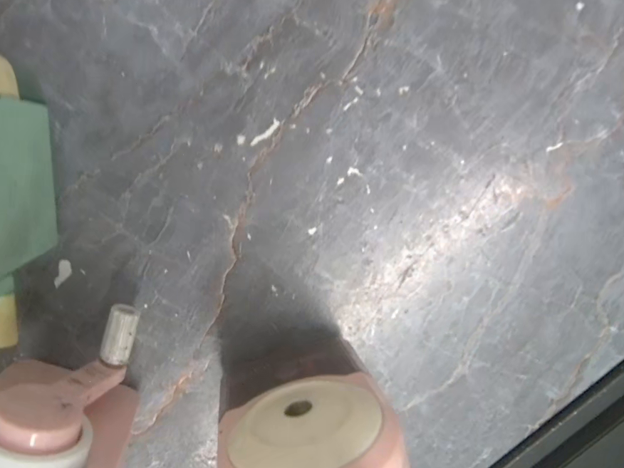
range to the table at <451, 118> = 20 centimeters.
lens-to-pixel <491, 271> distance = 22 centimeters.
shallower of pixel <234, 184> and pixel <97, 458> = Pixel <97, 458>.
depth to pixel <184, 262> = 19 centimeters.
